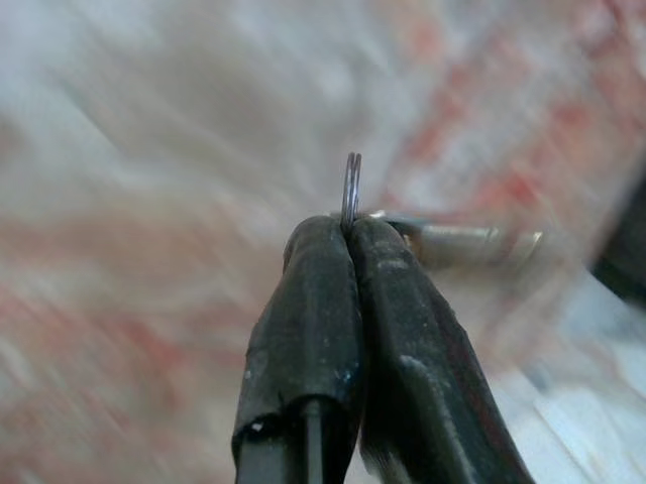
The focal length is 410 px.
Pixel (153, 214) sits 24.6 centimeters from the camera.
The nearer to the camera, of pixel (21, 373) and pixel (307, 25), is pixel (307, 25).
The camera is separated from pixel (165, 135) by 22.3 centimeters.
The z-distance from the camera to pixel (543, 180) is 41.0 centimeters.
